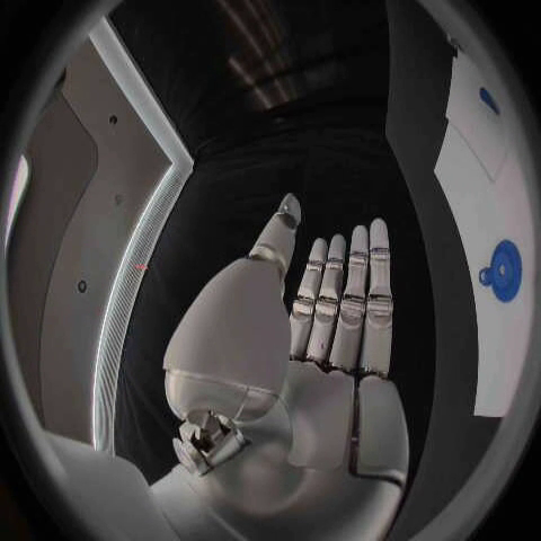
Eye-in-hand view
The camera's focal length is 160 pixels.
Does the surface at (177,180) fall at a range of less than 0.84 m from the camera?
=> No.
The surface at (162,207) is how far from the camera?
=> Around 1.65 m.
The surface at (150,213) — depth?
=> Around 1.54 m.
